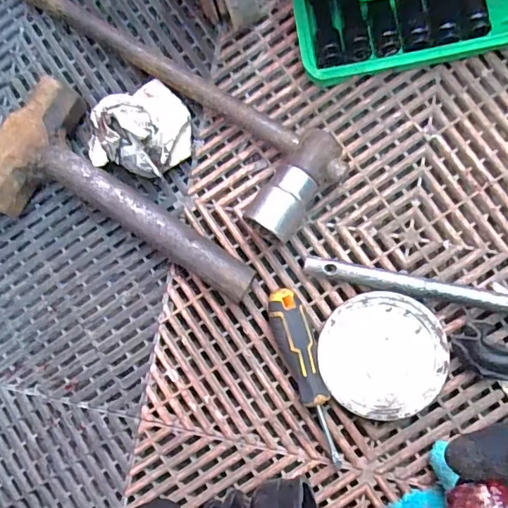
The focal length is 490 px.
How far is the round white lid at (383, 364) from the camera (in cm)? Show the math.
Opposite edges: (316, 354), (450, 354)
Real size across the view: about 11.2 cm
Apparent size = 450 - 316 = 134 px
Depth = focal length * real size / apparent size = 490 * 11.2 / 134 = 41.0 cm
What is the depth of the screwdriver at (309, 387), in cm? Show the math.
Opposite edges: (273, 291), (340, 467)
Real size across the view: about 15.7 cm
Apparent size = sqrt((340 - 273)^2 + (467 - 291)^2) = 188 px
Depth = focal length * real size / apparent size = 490 * 15.7 / 188 = 40.9 cm
